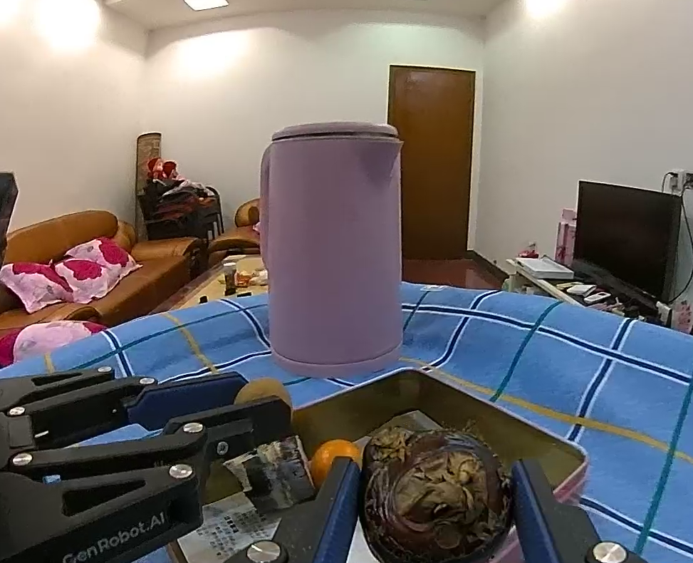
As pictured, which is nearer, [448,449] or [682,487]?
[448,449]

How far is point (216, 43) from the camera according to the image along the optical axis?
13.092ft

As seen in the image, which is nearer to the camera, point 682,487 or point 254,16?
point 682,487

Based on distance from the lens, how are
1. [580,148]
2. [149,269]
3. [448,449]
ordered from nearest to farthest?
[448,449], [580,148], [149,269]

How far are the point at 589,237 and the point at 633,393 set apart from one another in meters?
1.943

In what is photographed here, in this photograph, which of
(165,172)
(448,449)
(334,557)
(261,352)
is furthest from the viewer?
(165,172)

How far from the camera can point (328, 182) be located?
0.359 m

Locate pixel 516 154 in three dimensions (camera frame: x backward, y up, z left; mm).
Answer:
(-3240, 1065, -1310)

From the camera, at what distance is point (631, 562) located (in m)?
0.055

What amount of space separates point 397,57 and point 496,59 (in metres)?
0.990

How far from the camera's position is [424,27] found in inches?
156.64

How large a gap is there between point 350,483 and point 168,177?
4254 mm

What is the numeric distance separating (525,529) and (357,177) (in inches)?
12.34

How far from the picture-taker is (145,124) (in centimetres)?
412.7

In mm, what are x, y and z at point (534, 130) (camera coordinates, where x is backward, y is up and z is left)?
(-2892, 1168, -1315)

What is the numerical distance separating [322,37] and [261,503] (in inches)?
182.16

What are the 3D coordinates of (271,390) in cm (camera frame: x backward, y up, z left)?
(-18.2, -4.5, 3.3)

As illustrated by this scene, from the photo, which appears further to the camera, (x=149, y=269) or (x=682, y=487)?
(x=149, y=269)

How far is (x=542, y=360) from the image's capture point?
1.115 ft

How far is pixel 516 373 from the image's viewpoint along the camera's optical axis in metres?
0.347

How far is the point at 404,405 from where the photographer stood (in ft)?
0.998

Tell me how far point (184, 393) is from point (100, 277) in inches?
99.17

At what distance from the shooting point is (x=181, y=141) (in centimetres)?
418.6
